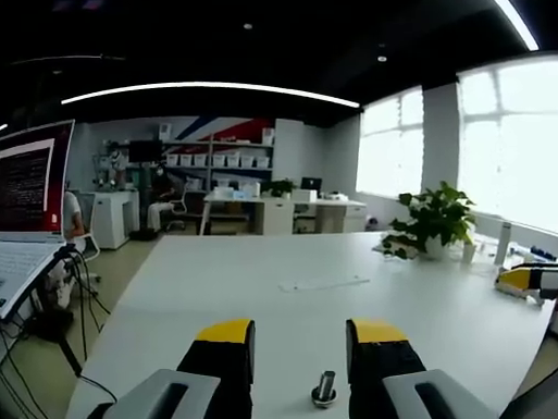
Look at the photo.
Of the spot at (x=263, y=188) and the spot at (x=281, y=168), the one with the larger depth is the spot at (x=281, y=168).
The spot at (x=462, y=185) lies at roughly 2.26 m from the camera.
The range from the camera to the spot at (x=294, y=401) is 0.25 m.
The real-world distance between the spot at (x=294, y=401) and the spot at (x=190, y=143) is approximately 6.49 m.
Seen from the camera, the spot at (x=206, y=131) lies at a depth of 6.05 m.
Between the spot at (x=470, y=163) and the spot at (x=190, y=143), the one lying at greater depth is the spot at (x=190, y=143).
